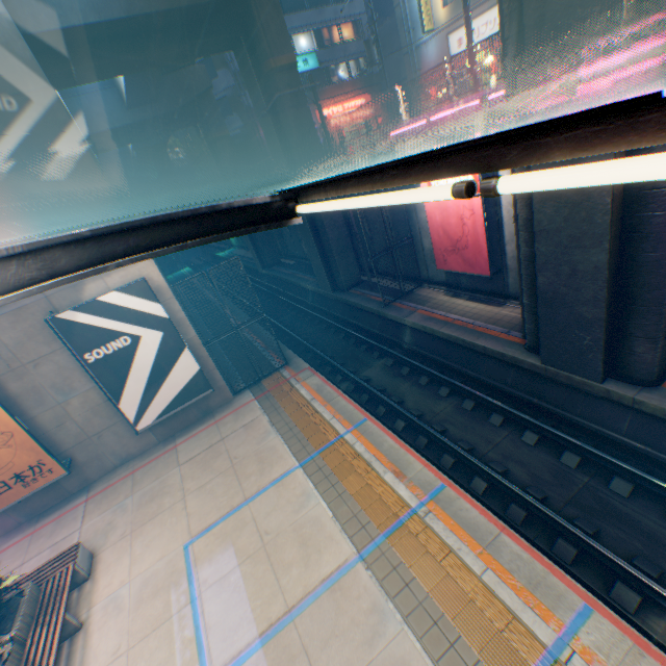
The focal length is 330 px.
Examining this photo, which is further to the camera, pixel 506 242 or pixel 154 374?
pixel 506 242

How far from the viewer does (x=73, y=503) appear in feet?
35.5

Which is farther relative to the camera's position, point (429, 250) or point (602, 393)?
point (429, 250)

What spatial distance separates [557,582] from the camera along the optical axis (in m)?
5.32

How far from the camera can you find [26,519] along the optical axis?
35.3 ft

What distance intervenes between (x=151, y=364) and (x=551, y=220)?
11.6m

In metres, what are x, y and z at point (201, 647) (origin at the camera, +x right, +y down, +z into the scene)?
(-2.41, 5.76, 6.10)

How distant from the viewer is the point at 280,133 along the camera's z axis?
1617 cm

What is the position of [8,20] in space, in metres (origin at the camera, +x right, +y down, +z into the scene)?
(-7.66, -7.39, 7.87)

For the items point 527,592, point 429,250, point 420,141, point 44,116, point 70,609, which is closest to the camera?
point 527,592

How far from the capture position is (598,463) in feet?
25.8

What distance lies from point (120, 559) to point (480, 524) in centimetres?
862

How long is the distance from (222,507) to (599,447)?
31.6 ft

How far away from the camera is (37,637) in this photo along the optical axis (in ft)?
21.7

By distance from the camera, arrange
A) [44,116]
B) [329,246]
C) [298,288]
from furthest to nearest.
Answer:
[298,288] → [329,246] → [44,116]

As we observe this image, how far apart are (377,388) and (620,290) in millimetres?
7675

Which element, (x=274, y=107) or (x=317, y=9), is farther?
(x=317, y=9)

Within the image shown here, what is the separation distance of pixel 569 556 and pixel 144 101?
30646 mm

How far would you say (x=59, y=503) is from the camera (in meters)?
11.0

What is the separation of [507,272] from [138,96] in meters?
24.3

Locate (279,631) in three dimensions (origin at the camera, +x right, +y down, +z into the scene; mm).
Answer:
(-954, 5309, 5930)

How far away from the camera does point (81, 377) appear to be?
34.4ft

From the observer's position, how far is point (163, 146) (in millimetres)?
46656
